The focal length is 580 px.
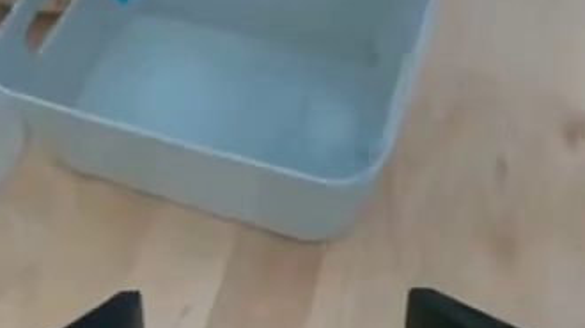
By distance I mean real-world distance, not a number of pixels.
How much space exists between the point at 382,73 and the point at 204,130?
0.357 ft

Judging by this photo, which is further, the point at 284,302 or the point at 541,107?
the point at 541,107

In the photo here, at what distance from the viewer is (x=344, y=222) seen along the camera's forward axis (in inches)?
11.33

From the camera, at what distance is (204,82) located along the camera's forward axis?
0.359 m

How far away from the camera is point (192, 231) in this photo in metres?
0.308

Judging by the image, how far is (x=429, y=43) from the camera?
380 millimetres

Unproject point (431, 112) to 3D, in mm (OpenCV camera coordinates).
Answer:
(80, -29, 353)

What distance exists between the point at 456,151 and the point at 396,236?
0.065 meters

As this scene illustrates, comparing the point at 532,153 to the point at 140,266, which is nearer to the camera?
the point at 140,266

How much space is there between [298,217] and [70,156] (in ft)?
0.431

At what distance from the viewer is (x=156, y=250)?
0.990 feet

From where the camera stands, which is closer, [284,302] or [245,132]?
[284,302]

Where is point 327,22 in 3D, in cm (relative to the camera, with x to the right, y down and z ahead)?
(1.8, -8.1, 34.3)

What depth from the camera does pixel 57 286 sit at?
0.288 meters

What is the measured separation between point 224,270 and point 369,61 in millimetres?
153

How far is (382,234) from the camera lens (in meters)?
0.312

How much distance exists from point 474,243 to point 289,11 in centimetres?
16.7

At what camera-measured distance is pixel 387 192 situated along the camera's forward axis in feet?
1.068

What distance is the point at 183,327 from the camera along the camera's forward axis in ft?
0.923

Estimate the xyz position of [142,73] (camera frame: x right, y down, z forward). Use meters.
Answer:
(-0.096, -0.057, 0.360)
